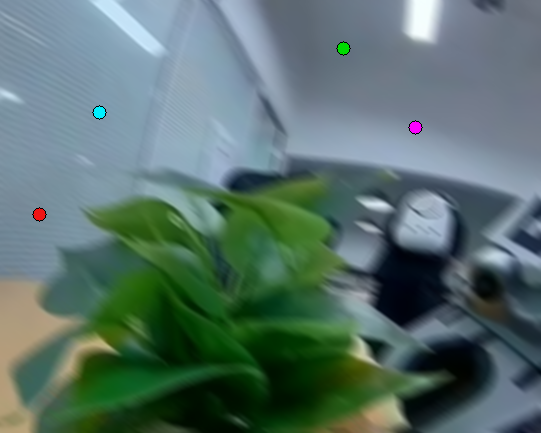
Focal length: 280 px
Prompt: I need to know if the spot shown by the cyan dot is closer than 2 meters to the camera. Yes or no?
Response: yes

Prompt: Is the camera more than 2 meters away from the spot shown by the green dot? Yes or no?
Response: yes

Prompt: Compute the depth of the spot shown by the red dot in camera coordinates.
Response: Its depth is about 0.84 meters.

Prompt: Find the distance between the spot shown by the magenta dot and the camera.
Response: About 3.24 meters from the camera.

